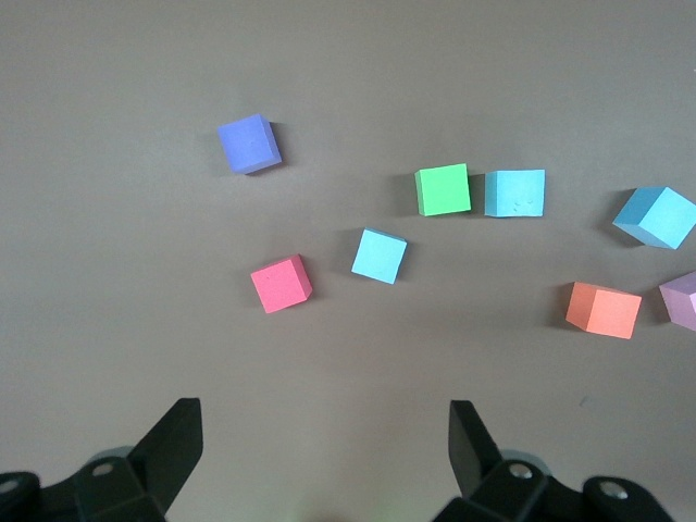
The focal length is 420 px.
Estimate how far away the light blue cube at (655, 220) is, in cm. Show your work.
Real span: about 7.8 cm
Opposite edges: (642, 242), (674, 191)
Span in pixels = sqrt((674 - 642)^2 + (242 - 191)^2) = 60 px
Depth = focal length * real span / span in pixels = 420 * 7.8 / 60 = 54.6 cm
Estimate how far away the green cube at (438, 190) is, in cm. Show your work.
Real span: about 6.5 cm
Opposite edges: (417, 193), (468, 186)
Span in pixels = sqrt((468 - 417)^2 + (193 - 186)^2) = 51 px
Depth = focal length * real span / span in pixels = 420 * 6.5 / 51 = 53.5 cm
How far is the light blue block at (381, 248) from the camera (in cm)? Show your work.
Real span: about 6.1 cm
Opposite edges: (372, 277), (386, 233)
Span in pixels = sqrt((386 - 372)^2 + (277 - 233)^2) = 46 px
Depth = focal length * real span / span in pixels = 420 * 6.1 / 46 = 55.7 cm
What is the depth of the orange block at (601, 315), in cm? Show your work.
Real span: about 6.2 cm
Opposite edges: (597, 332), (608, 288)
Span in pixels = sqrt((608 - 597)^2 + (332 - 288)^2) = 45 px
Depth = focal length * real span / span in pixels = 420 * 6.2 / 45 = 57.9 cm
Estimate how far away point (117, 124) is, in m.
0.61
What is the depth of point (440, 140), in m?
0.60
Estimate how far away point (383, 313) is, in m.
0.64
